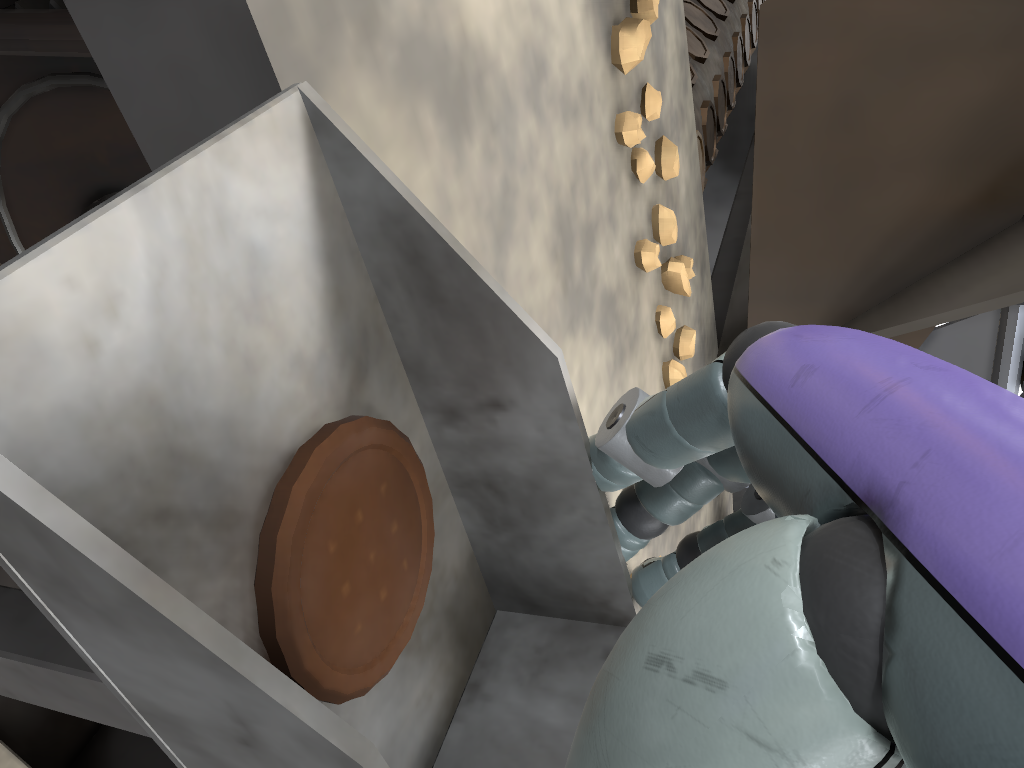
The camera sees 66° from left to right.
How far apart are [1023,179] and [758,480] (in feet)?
1.546

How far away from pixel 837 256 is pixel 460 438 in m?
0.434

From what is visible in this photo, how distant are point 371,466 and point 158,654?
0.063m

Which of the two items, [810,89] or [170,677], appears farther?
[810,89]

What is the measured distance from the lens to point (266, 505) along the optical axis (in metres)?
0.136

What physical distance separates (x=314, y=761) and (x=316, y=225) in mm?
91

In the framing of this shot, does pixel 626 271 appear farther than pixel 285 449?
Yes

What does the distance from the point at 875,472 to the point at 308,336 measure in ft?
0.329

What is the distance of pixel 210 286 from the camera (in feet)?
0.405

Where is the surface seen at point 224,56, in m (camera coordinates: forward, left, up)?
(0.178, 0.065, 0.074)

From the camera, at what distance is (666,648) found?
83mm

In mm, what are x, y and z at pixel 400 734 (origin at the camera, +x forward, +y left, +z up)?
(177, 25, -78)

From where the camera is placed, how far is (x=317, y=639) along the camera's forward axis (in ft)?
0.459

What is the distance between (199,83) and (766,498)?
0.517 ft

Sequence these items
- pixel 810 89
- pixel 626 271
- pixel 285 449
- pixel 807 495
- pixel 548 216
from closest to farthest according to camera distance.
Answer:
pixel 807 495 < pixel 285 449 < pixel 548 216 < pixel 626 271 < pixel 810 89

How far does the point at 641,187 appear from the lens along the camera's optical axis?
18.29 inches

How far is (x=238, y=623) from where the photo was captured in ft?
0.425

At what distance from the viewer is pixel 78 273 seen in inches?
4.03

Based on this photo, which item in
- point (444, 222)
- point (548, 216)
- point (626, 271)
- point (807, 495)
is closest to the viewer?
point (807, 495)

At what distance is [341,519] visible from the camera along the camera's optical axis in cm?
14.6

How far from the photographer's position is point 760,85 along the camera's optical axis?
0.486m

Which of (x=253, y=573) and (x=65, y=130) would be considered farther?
(x=65, y=130)

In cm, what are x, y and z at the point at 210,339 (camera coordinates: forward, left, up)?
(12.3, 4.7, 0.7)
